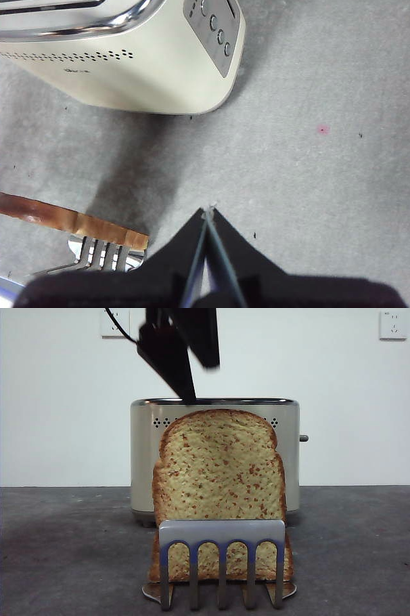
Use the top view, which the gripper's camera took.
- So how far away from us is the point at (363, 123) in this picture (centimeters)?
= 31.0
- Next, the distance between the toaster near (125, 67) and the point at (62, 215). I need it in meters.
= 0.136
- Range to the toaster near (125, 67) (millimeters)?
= 273
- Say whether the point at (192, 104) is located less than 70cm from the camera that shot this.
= Yes.
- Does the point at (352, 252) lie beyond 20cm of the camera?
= Yes.
